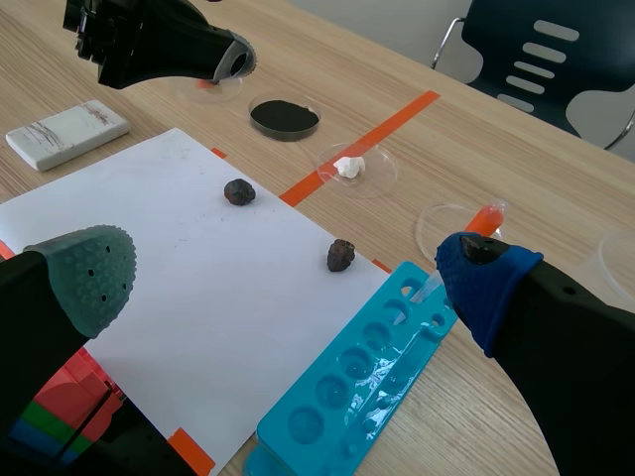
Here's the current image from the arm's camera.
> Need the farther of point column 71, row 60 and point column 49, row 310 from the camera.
point column 71, row 60
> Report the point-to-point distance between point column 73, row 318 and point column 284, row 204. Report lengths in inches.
around 11.9 inches
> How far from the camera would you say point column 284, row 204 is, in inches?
around 15.2 inches
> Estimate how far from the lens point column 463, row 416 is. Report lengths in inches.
around 10.9 inches
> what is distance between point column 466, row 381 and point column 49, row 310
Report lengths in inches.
around 11.3 inches
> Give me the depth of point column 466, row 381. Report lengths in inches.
around 11.6 inches
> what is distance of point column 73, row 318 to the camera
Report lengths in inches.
around 3.5 inches
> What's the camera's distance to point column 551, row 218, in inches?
around 16.7 inches
